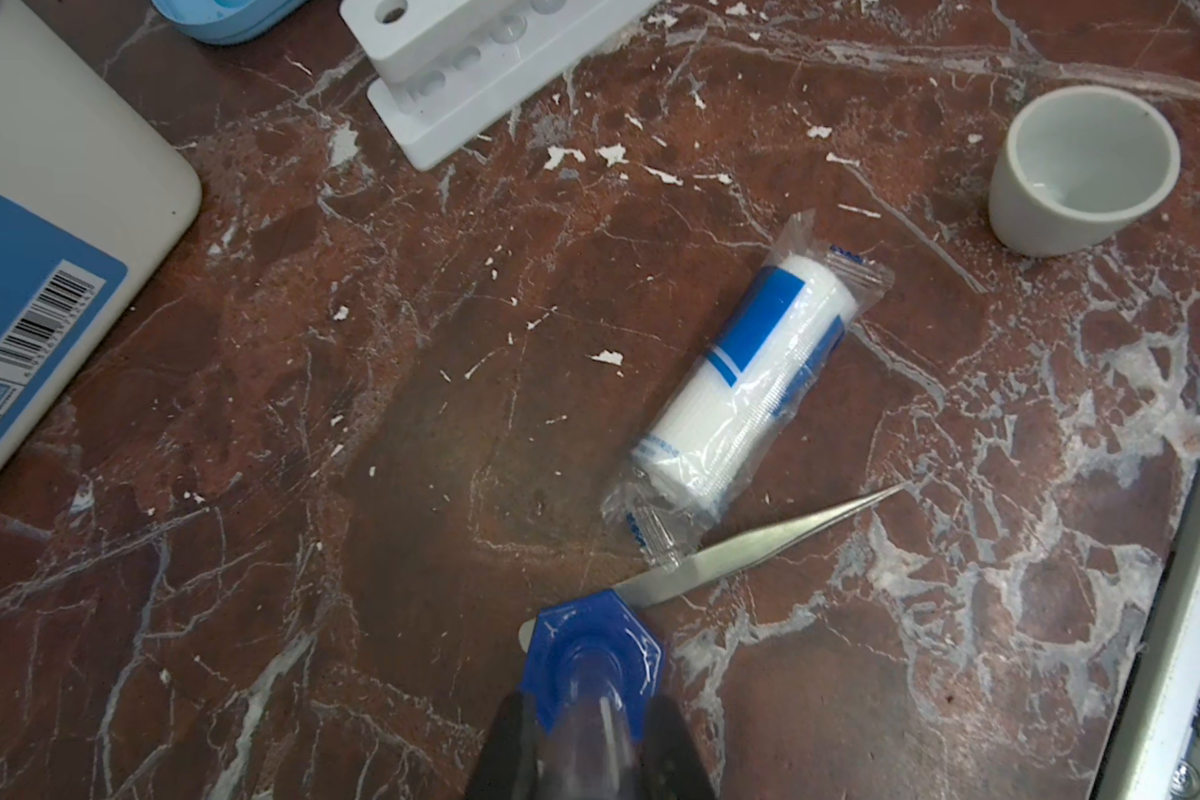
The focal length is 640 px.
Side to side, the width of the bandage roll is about 0.033 m.
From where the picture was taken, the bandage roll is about 0.194 m away.
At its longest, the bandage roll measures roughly 0.112 m.
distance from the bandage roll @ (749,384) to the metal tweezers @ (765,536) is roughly 0.049 m
